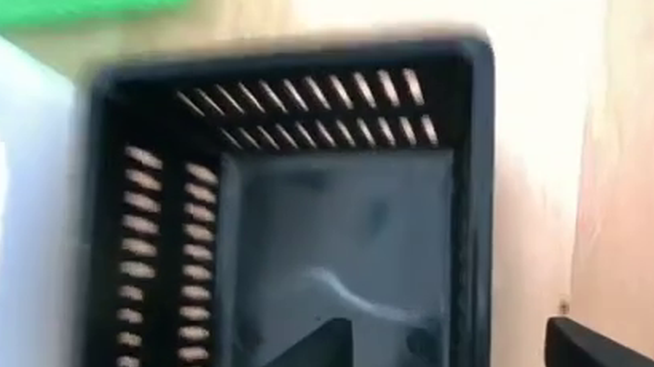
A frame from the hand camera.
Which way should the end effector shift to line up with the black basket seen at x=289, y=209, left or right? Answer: Left.
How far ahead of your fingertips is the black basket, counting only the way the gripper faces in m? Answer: About 0.091 metres.
